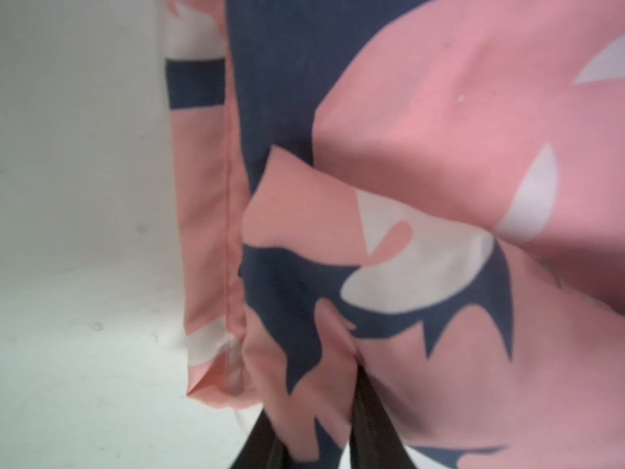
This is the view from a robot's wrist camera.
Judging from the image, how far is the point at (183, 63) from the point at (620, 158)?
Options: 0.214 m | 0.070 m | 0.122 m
0.122 m

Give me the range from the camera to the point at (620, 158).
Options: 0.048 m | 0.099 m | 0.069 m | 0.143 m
0.069 m

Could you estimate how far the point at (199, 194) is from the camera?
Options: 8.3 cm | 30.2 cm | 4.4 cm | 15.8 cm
8.3 cm

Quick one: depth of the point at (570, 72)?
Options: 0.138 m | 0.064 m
0.064 m

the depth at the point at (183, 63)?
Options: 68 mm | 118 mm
68 mm

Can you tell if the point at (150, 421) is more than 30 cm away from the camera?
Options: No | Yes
No

